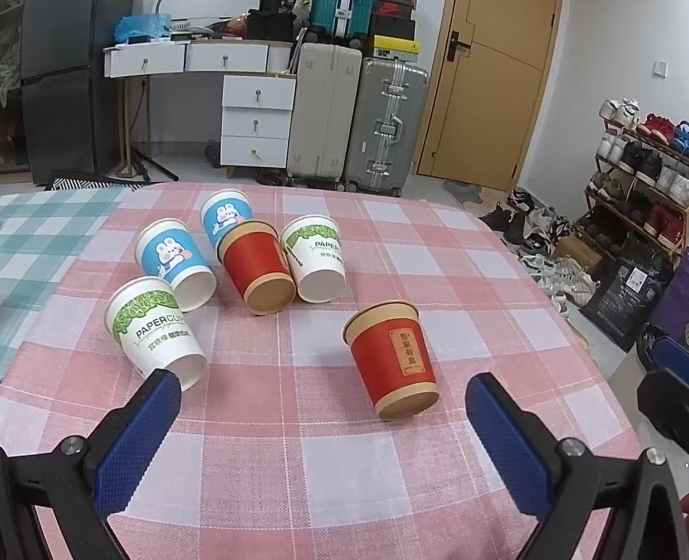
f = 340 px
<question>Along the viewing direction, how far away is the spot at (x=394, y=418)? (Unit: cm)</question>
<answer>The camera is 27.9 centimetres from the spot at (x=394, y=418).</answer>
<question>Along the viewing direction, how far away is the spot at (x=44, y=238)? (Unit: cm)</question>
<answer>The camera is 49.7 centimetres from the spot at (x=44, y=238).</answer>
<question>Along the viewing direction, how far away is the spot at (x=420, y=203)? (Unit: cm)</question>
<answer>The camera is 68.6 centimetres from the spot at (x=420, y=203).</answer>
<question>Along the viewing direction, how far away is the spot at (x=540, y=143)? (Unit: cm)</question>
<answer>The camera is 236.2 centimetres from the spot at (x=540, y=143).</answer>
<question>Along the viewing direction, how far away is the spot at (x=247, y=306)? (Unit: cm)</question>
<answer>The camera is 33.3 centimetres from the spot at (x=247, y=306).</answer>
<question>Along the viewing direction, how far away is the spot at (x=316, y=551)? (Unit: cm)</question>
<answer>The camera is 17.8 centimetres from the spot at (x=316, y=551).</answer>
